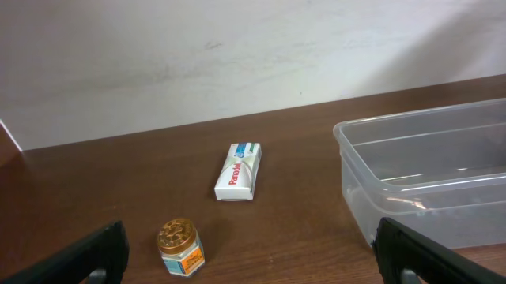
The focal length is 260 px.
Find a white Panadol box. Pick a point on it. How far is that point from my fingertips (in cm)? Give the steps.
Where the fingertips would meet: pixel (251, 233), depth ≈ 9.5 cm
White Panadol box: pixel (234, 188), depth ≈ 35.0 cm
Forward = object depth - fingertip depth = 35.0 - 9.5 = 25.5 cm
Right of the fingertips ≈ -2.6 cm
Down from the fingertips ≈ 3.0 cm
Distance = √(forward² + right² + down²) = √(25.5² + (-2.6)² + 3.0²) = 25.8 cm
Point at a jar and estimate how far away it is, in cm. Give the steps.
Position in the image: (179, 245)
Edge pixels: (161, 254), (200, 242)
Apparent size = √((200 - 161)² + (254 - 242)²) = 41 px
Physical size ≈ 3.8 cm
Depth = focal length × physical size / apparent size = 260 × 3.8 / 41 = 24.1 cm
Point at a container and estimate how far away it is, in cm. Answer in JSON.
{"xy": [424, 156], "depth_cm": 34.0}
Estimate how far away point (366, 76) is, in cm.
60.3
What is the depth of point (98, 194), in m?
0.422
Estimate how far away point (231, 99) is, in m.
0.604
